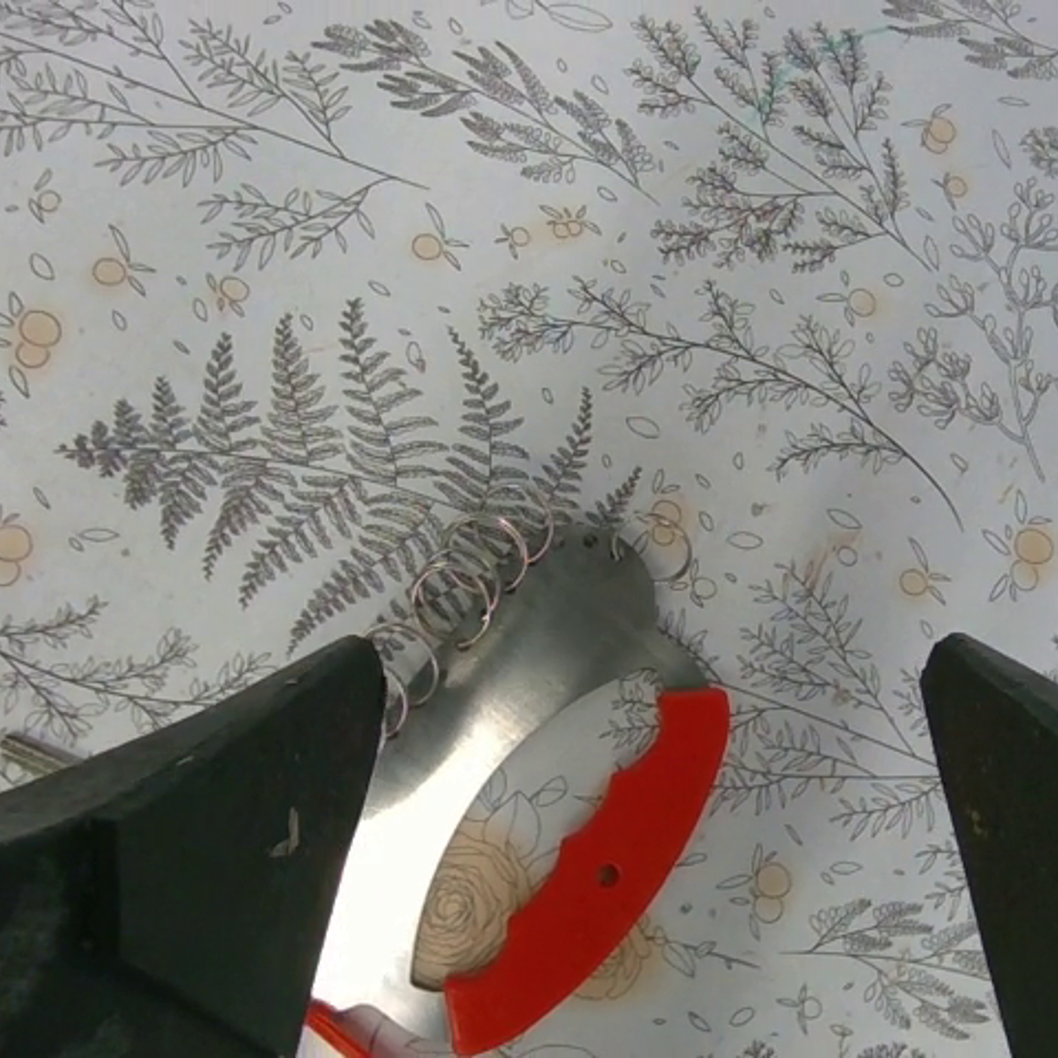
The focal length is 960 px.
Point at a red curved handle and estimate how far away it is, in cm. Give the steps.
Pixel: (618, 858)
Edges: (560, 849), (643, 911)
Size in the image = √((643 - 560)² + (911 - 849)²) = 104 px
Physical size ≈ 2.8 cm
Depth = focal length · physical size / size in the image = 960 · 2.8 / 104 = 25.8 cm
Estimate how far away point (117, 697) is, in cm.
25.1
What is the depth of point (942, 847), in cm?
28.1
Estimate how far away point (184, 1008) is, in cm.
8.8
